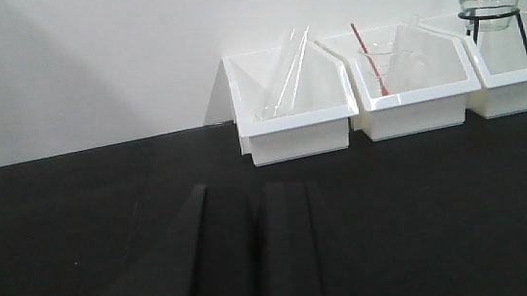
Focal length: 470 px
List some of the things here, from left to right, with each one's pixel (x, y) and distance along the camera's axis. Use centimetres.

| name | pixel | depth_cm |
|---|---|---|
| clear plastic bag | [280, 99] | 77.3 |
| white plastic bin | [325, 98] | 65.8 |
| white plastic bin | [428, 77] | 69.2 |

